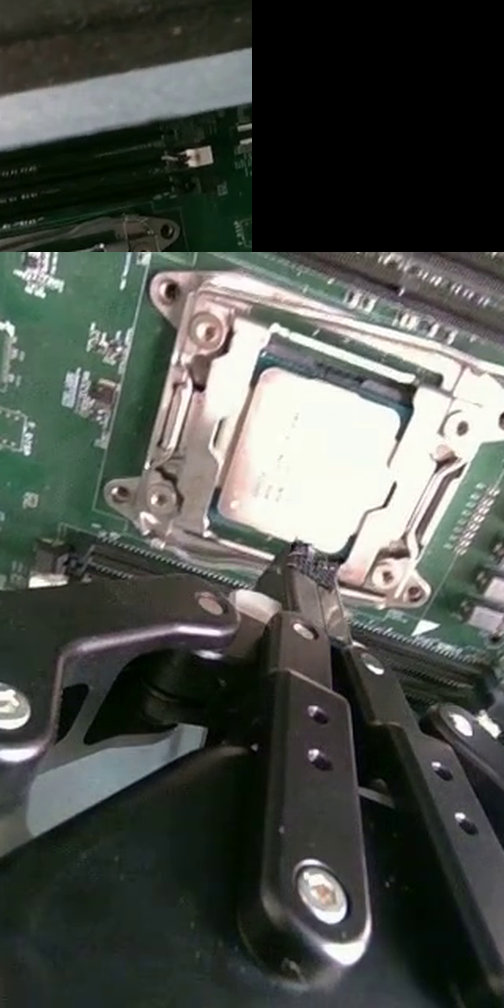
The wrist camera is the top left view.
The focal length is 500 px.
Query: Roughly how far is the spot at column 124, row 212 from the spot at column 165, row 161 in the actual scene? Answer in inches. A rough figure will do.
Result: Roughly 1 inch.
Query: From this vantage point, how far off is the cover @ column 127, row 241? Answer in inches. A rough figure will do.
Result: Roughly 8 inches.
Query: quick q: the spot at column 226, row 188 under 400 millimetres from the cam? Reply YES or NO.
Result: YES.
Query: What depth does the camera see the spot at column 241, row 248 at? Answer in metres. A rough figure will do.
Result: Roughly 0.22 metres.
